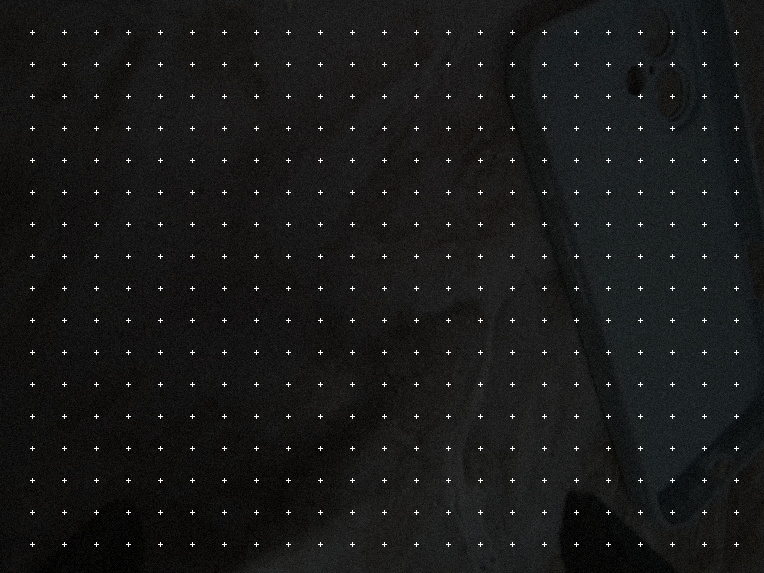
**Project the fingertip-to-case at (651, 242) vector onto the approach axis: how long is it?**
75 millimetres

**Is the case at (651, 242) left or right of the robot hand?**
right

